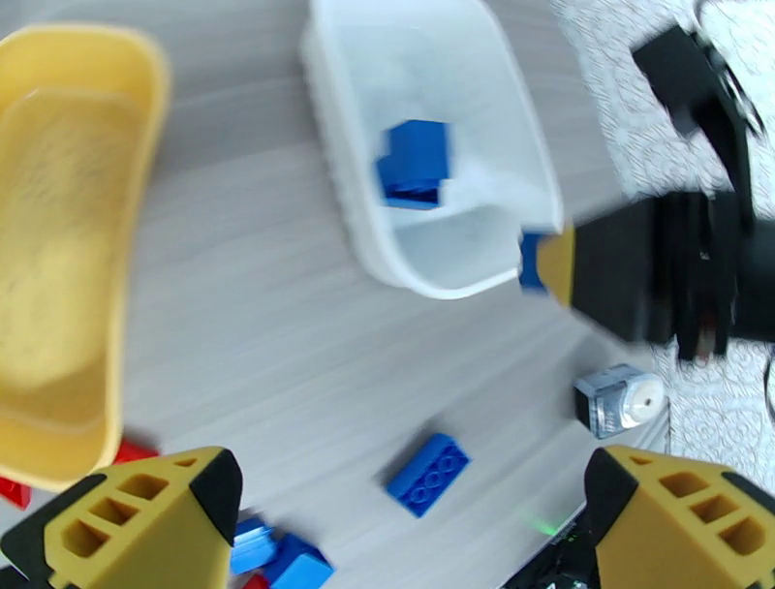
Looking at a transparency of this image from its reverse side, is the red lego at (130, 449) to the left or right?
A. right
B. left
A.
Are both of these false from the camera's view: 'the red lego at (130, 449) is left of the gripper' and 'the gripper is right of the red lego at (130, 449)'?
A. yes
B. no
B.
